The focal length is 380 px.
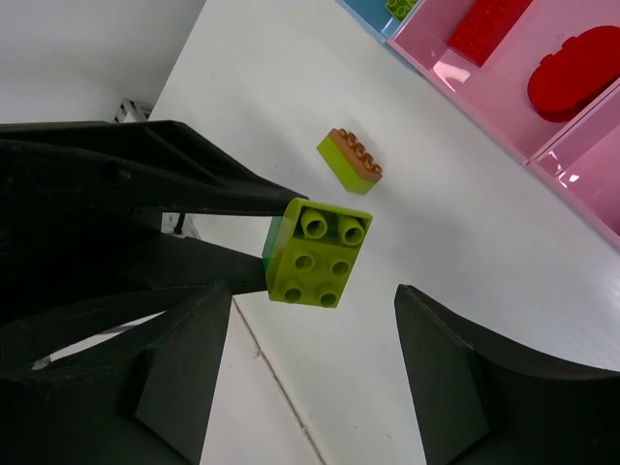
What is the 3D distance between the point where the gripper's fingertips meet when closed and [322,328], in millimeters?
282

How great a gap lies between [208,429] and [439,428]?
511mm

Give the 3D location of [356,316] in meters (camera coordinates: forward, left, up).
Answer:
(0.394, -0.040, -0.082)

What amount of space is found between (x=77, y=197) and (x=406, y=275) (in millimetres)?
292

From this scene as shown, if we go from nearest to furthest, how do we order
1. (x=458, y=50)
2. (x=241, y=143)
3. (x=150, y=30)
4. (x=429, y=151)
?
(x=458, y=50)
(x=429, y=151)
(x=241, y=143)
(x=150, y=30)

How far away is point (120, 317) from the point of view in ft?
0.50

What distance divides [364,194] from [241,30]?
0.32 m

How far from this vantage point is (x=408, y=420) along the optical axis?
1.164ft

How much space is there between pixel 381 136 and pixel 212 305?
30.3cm

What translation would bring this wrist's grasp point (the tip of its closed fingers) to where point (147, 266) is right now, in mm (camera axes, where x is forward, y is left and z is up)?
(19, 72, 8)

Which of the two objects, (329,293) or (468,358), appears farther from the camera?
(329,293)

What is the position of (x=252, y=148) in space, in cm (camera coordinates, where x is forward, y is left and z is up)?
(50.0, 8.5, 11.6)

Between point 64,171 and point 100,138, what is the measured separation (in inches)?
1.26

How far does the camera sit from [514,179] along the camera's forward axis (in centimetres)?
30.7

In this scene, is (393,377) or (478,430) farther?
(393,377)

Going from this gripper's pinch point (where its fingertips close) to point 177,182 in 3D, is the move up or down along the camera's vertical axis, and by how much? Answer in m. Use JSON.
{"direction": "up", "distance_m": 0.042}

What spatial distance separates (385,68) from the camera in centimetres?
38.5

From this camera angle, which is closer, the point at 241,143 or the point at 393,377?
the point at 393,377

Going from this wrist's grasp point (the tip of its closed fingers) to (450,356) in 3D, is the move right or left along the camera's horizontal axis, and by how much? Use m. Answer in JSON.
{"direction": "right", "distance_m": 0.035}

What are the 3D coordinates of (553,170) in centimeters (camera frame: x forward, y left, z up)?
(26.2, -16.4, 4.6)

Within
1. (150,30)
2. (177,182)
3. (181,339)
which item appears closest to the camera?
(181,339)

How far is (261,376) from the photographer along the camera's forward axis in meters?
0.47

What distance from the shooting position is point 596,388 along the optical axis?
0.04 metres

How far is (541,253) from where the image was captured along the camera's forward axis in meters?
0.29

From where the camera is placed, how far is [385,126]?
0.38m

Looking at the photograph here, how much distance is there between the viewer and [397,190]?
0.37 m

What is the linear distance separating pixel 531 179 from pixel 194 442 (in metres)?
0.30
